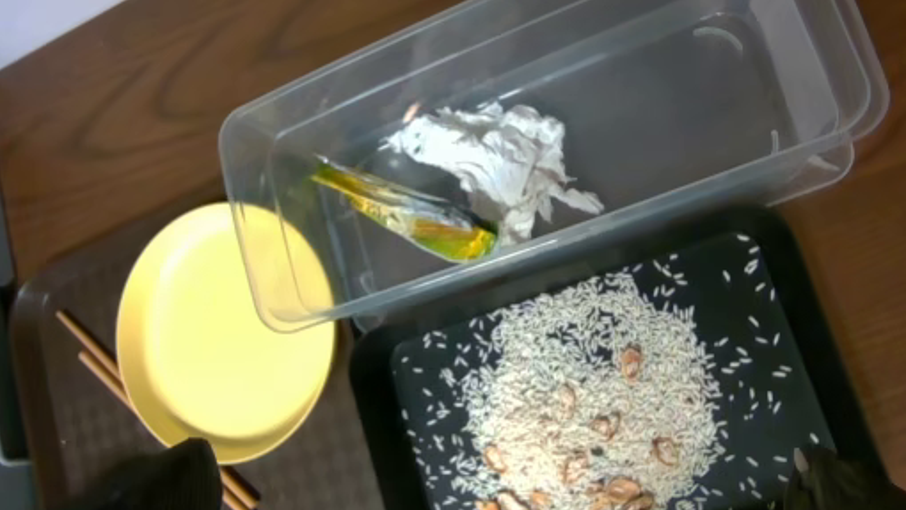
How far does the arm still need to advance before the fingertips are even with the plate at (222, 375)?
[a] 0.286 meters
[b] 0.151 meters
[a]
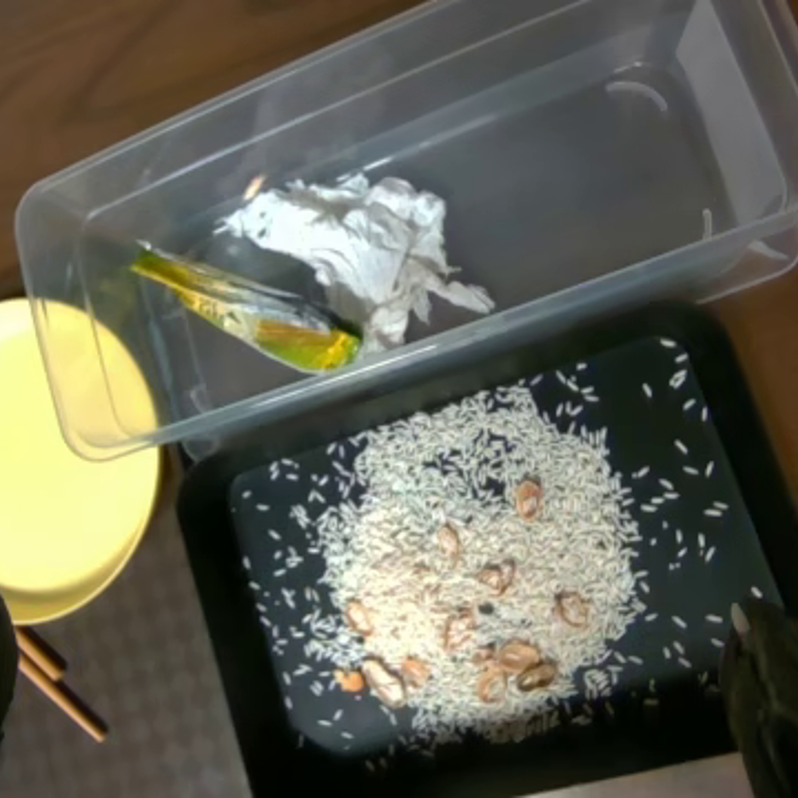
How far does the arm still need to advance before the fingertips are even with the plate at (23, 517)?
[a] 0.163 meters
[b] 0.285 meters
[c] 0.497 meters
[b]
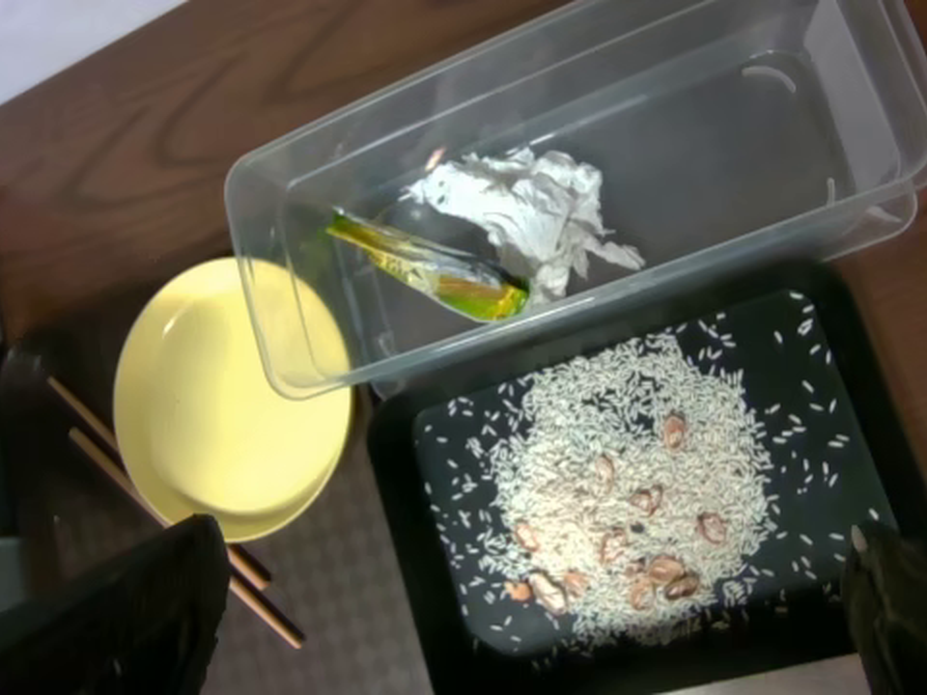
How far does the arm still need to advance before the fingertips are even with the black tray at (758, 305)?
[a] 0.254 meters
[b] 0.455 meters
[a]
